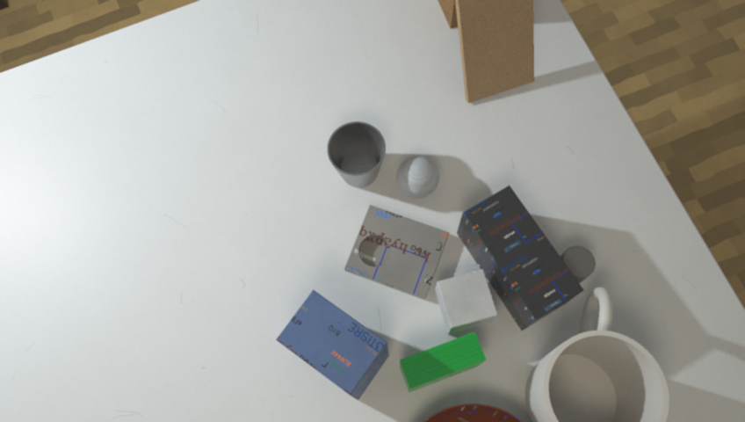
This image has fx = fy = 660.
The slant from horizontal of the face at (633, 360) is 88°.
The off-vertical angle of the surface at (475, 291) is 90°.
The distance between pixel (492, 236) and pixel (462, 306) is 6 cm.
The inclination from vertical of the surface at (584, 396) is 90°.
